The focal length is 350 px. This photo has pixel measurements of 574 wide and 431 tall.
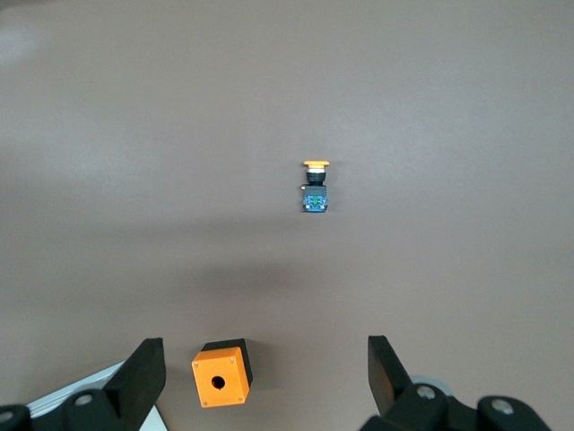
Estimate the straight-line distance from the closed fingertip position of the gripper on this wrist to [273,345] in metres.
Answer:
0.446

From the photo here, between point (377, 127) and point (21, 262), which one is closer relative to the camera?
point (377, 127)

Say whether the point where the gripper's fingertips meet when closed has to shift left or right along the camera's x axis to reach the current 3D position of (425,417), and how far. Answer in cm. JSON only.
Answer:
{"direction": "right", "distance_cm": 4.8}

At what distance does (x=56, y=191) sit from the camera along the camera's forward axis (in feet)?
1.948

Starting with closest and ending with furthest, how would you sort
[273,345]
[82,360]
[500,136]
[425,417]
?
[425,417] → [500,136] → [273,345] → [82,360]

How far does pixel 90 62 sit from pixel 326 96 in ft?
1.280

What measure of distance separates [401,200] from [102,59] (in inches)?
20.86

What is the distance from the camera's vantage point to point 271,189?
0.553 metres

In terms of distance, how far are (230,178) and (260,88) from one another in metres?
0.147

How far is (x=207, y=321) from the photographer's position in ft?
1.934

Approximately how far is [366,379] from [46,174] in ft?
2.113

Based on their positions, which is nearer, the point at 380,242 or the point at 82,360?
the point at 380,242

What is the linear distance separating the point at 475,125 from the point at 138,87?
52.7 centimetres

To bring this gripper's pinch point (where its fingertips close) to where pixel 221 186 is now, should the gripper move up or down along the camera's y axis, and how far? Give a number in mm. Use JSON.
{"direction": "up", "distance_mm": 109}

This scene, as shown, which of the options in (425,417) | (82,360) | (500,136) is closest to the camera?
(425,417)

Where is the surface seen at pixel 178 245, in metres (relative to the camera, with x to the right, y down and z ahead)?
(-0.185, 0.048, 0.580)

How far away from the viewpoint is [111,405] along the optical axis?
106mm

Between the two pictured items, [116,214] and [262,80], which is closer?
[262,80]

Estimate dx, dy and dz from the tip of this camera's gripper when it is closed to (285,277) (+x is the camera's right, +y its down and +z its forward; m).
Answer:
(0.005, 0.038, 0.402)

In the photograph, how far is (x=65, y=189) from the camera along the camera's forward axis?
59.2 cm

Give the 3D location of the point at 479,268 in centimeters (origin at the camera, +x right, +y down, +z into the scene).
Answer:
(29.2, 7.8, 52.9)

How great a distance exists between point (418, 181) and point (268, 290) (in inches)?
11.50

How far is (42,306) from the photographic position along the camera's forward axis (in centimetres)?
62.1

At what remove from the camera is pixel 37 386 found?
2.103 feet

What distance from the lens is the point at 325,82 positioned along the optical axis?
1.723 ft

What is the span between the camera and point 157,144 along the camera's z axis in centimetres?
56.6

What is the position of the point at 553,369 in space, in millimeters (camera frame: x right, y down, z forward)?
(409, 236, 532)
